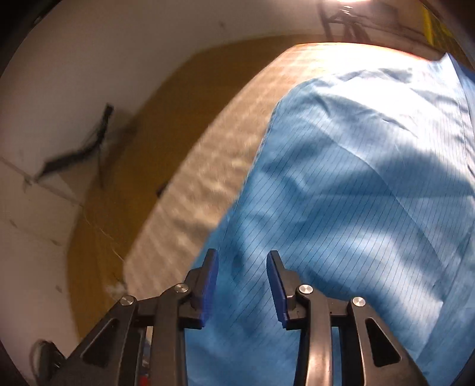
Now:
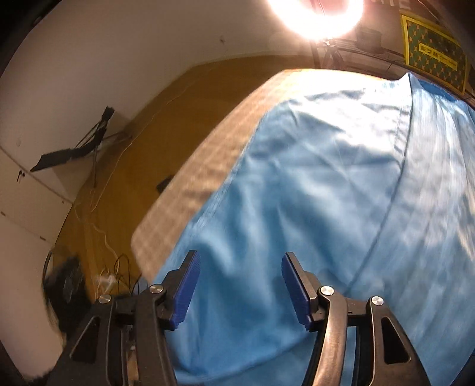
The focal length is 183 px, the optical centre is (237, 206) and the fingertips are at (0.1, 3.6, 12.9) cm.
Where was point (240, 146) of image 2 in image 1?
[245, 152]
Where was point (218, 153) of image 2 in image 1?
[215, 162]
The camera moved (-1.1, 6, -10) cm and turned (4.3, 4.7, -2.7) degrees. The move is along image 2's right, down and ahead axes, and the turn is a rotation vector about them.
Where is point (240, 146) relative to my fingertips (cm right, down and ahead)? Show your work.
In image 1: (245, 152)
Lens distortion: small
With the camera's turn undone = (245, 152) rotated by (-4.3, -4.7, 2.7) degrees = (232, 167)
Parallax in y = 167 - 146 = 21 px
Pixels from centre = 167 - 206 = -39 px
Depth = (focal length * move down - pixels from centre * move ahead) / parallax = (183 * 6 - (-39) * (-10)) / 21 = (1098 - 390) / 21 = 708 / 21 = 33.7 cm
Right of the camera: about 0.6 cm
Down from the camera: about -11.4 cm
From the fingertips = (right, down, depth) - fingertips = (0.6, -11.4, 33.7) - (0.1, 3.6, 12.9) = (0.5, -15.0, 20.8) cm
Would the fingertips close on that exact spot? no
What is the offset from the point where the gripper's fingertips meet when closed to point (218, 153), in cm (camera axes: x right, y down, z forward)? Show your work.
In image 1: (215, 162)
Lens distortion: small
With the camera's turn undone = (215, 162) rotated by (-4.3, -4.7, 2.7) degrees = (202, 175)
Parallax in y = 175 - 153 = 22 px
Pixels from centre = 175 - 206 = -31 px
Depth = (focal length * move down - pixels from centre * move ahead) / parallax = (183 * 6 - (-31) * (-10)) / 22 = (1098 - 310) / 22 = 788 / 22 = 35.8 cm
Right of the camera: about -3.9 cm
Down from the camera: about -10.7 cm
From the fingertips = (right, down, depth) - fingertips = (-3.9, -10.7, 35.8) - (0.1, 3.6, 12.9) = (-4.0, -14.3, 22.9) cm
Would the fingertips close on that exact spot? no
